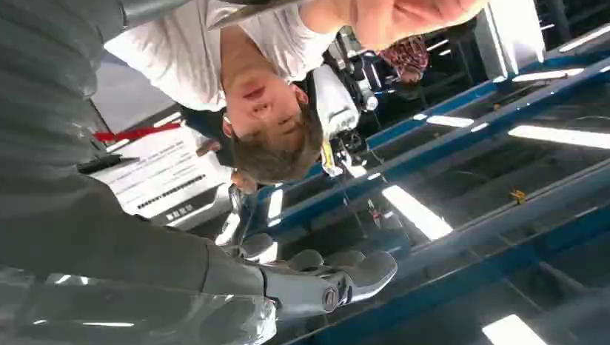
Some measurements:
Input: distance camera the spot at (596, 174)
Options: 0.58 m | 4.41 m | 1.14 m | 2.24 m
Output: 2.24 m
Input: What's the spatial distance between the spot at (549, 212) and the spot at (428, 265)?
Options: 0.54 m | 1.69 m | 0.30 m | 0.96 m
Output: 0.96 m
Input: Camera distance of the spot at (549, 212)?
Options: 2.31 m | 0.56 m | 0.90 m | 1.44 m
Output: 2.31 m
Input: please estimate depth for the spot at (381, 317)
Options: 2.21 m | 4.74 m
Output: 2.21 m
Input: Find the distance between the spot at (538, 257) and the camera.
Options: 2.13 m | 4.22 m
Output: 2.13 m
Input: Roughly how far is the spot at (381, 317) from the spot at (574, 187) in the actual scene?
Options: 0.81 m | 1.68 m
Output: 1.68 m
